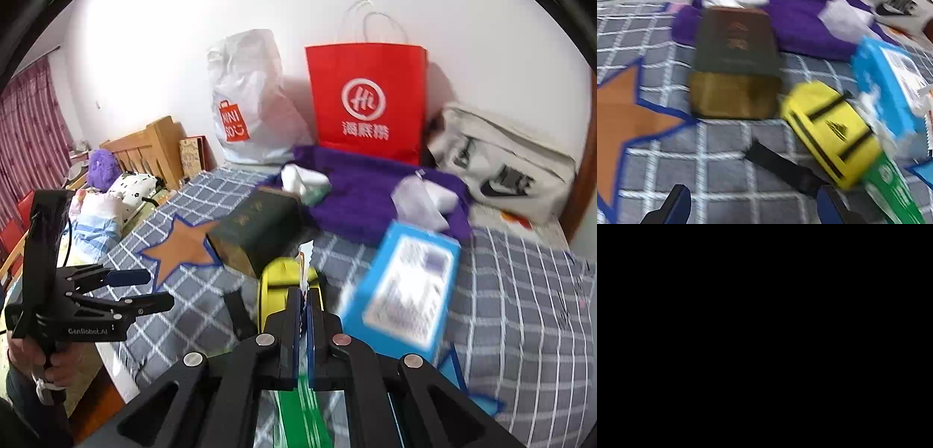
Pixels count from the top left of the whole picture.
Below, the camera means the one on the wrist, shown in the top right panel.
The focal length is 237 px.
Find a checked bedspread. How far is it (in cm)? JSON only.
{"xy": [696, 169], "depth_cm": 19.5}
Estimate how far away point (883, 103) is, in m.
0.239
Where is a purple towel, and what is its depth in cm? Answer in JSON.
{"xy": [796, 15], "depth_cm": 37.9}
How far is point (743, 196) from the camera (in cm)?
18.8
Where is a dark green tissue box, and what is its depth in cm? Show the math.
Pixel: (735, 65)
Opposite edges: (692, 62), (782, 64)
Span in the image = sqrt((782 - 692)**2 + (64 - 62)**2) = 90 px
Physical span ~ 7.6 cm
Distance from the camera = focal length * physical span / span in the image = 237 * 7.6 / 90 = 20.0 cm
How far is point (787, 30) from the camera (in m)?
0.285
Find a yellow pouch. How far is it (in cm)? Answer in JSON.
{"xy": [831, 127], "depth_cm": 22.2}
